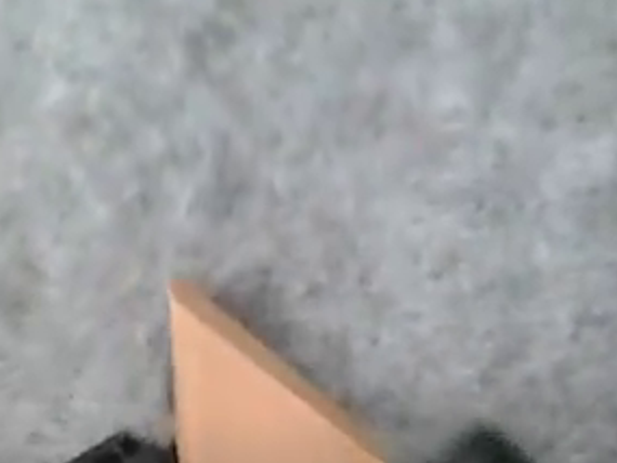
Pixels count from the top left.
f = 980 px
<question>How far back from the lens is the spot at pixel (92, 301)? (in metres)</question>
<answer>Somewhere near 0.106 m.</answer>
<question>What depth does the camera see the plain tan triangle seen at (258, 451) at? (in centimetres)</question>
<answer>It's about 11.0 cm away.</answer>
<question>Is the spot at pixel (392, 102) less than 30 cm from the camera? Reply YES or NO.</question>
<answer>YES</answer>
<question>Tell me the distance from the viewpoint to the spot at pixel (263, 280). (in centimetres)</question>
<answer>10.8 cm.</answer>
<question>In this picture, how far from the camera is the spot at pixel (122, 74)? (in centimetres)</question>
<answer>The spot at pixel (122, 74) sits about 9.7 cm away.</answer>
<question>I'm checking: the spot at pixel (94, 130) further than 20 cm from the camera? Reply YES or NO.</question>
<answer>NO</answer>
